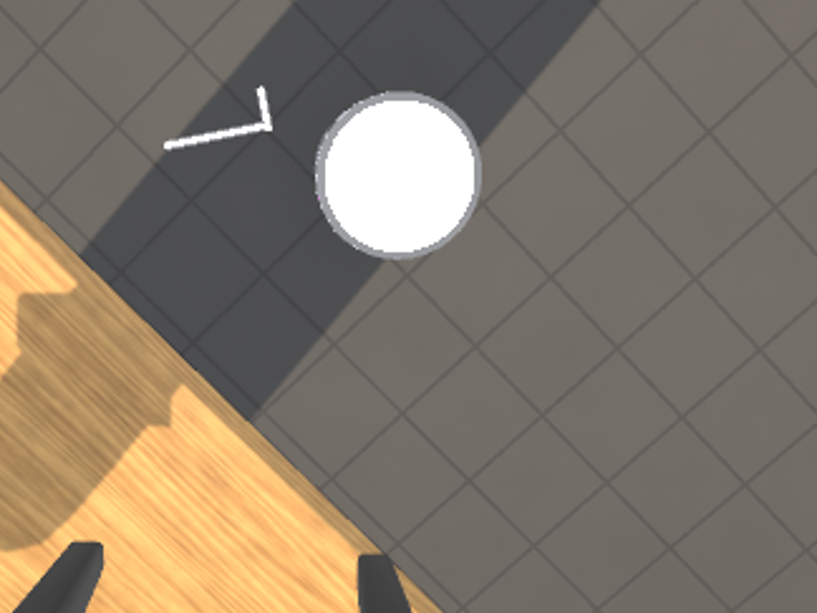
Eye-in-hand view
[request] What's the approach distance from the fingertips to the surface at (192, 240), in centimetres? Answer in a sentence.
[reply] Measured along the approach axis, the fingertips are short of the surface at (192, 240) by 40.5 cm.
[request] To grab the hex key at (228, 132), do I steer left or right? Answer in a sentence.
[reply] In this image, the hex key at (228, 132) sits on the gripper's left.
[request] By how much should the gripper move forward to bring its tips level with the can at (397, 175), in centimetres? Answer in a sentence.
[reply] Depth-wise, along the approach, the can at (397, 175) lies in front of the fingers by 29.7 cm.
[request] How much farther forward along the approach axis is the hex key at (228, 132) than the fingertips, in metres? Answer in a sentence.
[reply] Counting only the direction the gripper points, the hex key at (228, 132) is ahead of the jaw tips by 0.403 m.
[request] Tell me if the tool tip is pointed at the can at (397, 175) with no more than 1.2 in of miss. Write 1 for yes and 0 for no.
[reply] 0
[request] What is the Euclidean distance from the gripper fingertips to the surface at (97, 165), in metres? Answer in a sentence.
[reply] From the fingertips, the distance to the surface at (97, 165) comes to 0.422 m.
